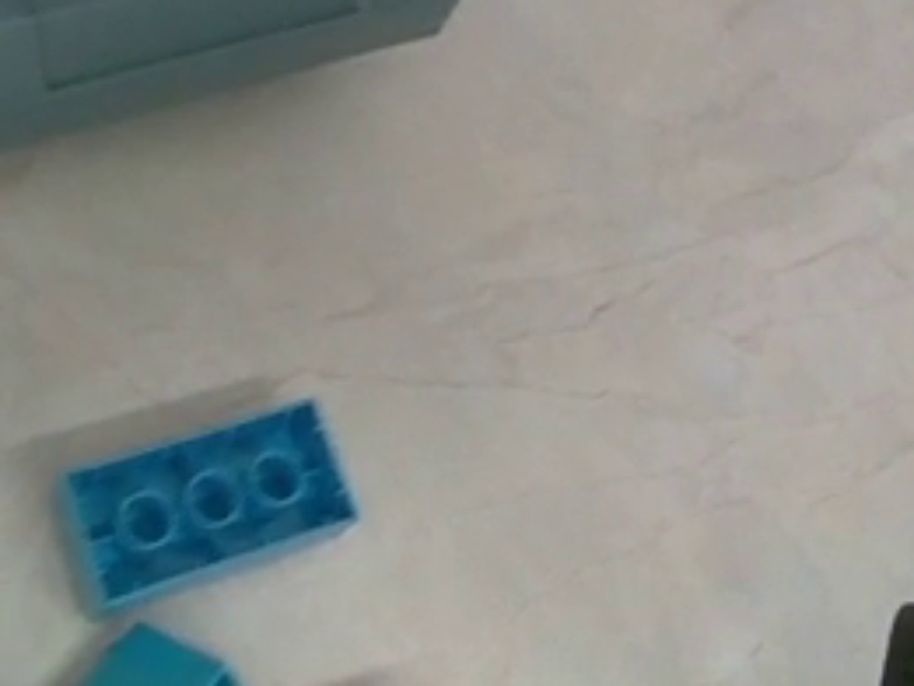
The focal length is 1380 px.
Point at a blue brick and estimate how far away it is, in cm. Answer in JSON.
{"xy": [180, 512], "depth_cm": 31.3}
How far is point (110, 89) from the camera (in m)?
0.328
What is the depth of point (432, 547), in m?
0.351
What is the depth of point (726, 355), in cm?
41.2
